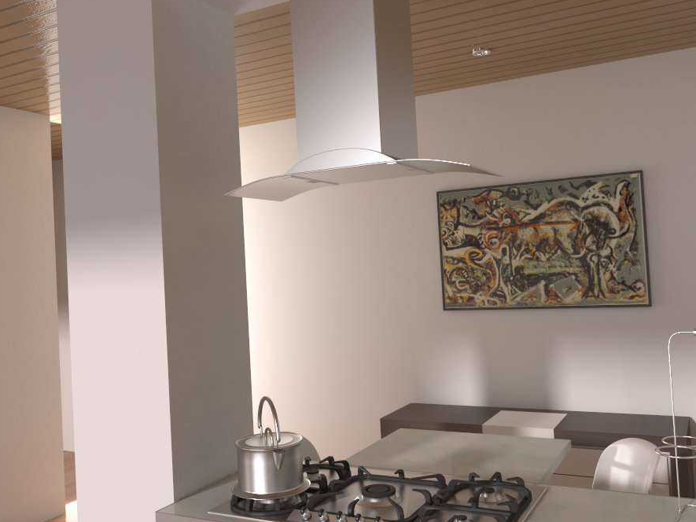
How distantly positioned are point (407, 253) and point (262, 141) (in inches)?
58.7

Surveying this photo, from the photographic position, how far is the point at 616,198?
4182 millimetres

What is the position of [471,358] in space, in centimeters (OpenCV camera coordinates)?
(81, 64, 463)

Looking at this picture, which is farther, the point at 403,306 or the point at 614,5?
the point at 403,306

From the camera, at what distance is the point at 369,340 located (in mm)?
4974

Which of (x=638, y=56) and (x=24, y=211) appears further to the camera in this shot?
(x=24, y=211)

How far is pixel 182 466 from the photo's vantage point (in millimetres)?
2032

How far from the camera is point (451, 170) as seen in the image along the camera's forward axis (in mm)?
1929

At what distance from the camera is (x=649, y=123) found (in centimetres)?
410

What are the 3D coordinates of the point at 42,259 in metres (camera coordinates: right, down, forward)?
(-2.04, -0.01, 4.62)

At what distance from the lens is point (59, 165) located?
21.1 feet

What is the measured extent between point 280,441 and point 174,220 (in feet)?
2.33

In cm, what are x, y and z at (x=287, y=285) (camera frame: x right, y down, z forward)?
(-46, 19, 529)

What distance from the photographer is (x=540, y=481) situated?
2517mm

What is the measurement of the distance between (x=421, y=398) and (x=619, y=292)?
1.48 meters

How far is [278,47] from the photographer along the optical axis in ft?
11.7

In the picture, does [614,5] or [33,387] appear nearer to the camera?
[614,5]

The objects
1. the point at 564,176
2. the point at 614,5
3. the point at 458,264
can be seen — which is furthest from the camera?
the point at 458,264

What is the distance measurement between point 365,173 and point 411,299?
299cm

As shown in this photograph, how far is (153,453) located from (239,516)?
14.0 inches

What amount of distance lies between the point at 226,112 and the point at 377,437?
127 inches

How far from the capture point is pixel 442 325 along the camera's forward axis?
472 centimetres

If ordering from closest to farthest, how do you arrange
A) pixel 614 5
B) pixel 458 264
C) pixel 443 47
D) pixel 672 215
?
pixel 614 5, pixel 443 47, pixel 672 215, pixel 458 264
